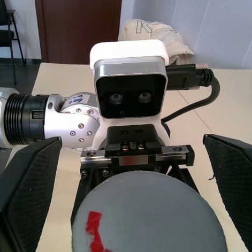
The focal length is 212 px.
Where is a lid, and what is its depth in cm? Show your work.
Location: (149, 215)
Opposite edges: (77, 211), (213, 211)
Size in pixels = 213 − 77 = 136 px
Real size ≈ 4.7 cm
Depth = focal length × real size ÷ size in pixels = 212 × 4.7 ÷ 136 = 7.3 cm
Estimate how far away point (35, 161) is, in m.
0.07
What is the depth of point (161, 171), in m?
0.13
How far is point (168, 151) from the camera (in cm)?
12.9
